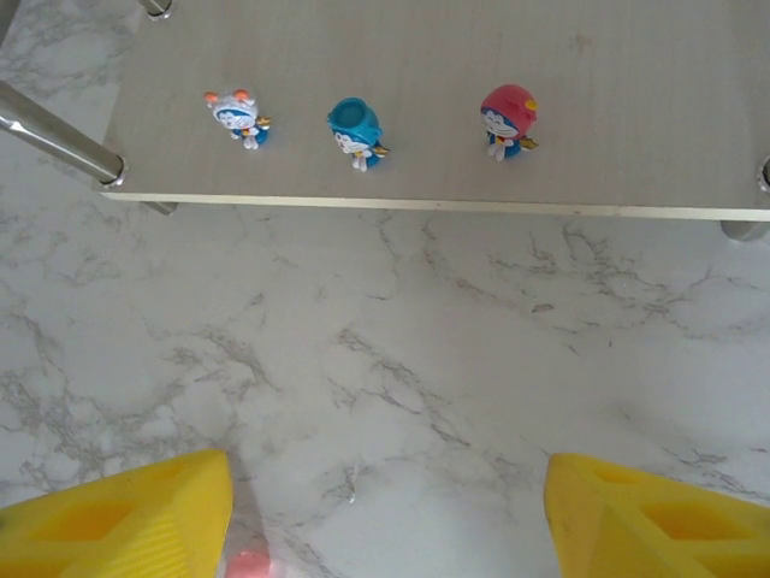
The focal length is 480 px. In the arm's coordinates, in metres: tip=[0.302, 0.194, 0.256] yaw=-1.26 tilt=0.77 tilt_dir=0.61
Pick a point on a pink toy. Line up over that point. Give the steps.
Pink toy: pixel (509, 108)
Where the gripper would land: (489, 448)
Gap right in the picture ~ 0.031 m
Gap up in the picture ~ 0.174 m
Picture right, in the arm's axes = (cos(yaw), sin(yaw)) = (cos(-1.26), sin(-1.26)) = (0.306, -0.952)
Picture up, in the arm's axes = (-sin(yaw), cos(yaw)) = (0.952, 0.306)
Move = gap right * picture right + gap up * picture up = 0.031 * (0.306, -0.952) + 0.174 * (0.952, 0.306) = (0.175, 0.024) m
Goal = tip + move = (0.302, 0.194) + (0.175, 0.024) = (0.477, 0.218) m
Length of the move = sqrt(0.175**2 + 0.024**2) = 0.177 m
Lined up before moving (within 0.02 m)? 0.177 >= 0.02, so no
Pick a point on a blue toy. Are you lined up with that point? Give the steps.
Blue toy: pixel (354, 123)
Where the gripper would land: (489, 448)
Gap right in the picture ~ -0.057 m
Gap up in the picture ~ 0.182 m
Picture right, in the arm's axes = (cos(yaw), sin(yaw)) = (cos(-1.26), sin(-1.26)) = (0.306, -0.952)
Picture up, in the arm's axes = (-sin(yaw), cos(yaw)) = (0.952, 0.306)
Move = gap right * picture right + gap up * picture up = -0.057 * (0.306, -0.952) + 0.182 * (0.952, 0.306) = (0.156, 0.110) m
Goal = tip + move = (0.302, 0.194) + (0.156, 0.110) = (0.458, 0.304) m
Length of the move = sqrt(0.156**2 + 0.110**2) = 0.191 m
Lined up (within 0.02 m)? 0.191 >= 0.02, so no
